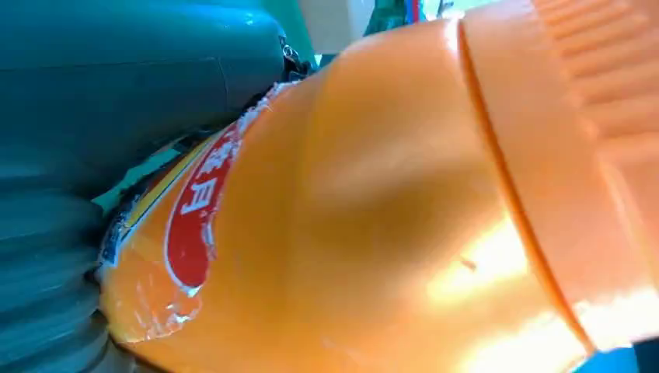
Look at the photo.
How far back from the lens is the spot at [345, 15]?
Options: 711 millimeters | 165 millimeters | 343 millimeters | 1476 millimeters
711 millimeters
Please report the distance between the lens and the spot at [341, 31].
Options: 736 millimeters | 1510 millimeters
736 millimeters
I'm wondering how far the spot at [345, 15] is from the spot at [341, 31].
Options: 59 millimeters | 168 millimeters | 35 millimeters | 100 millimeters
35 millimeters
